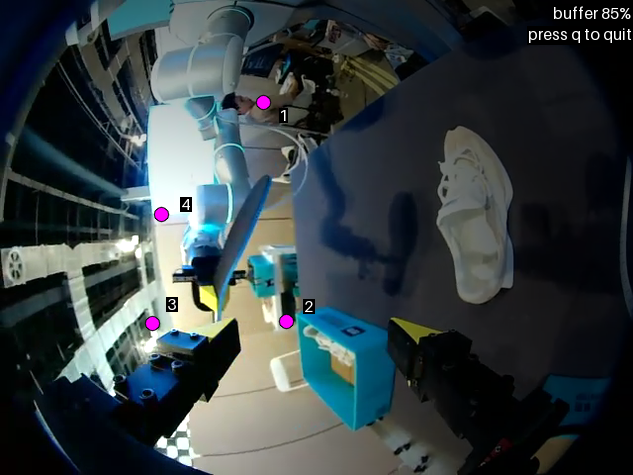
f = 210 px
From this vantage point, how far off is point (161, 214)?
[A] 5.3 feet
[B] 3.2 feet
A
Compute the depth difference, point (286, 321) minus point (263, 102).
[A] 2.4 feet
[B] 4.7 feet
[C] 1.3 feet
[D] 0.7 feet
C
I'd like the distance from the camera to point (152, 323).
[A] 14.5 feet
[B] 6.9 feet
A
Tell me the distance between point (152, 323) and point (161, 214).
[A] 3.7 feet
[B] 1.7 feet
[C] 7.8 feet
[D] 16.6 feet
D
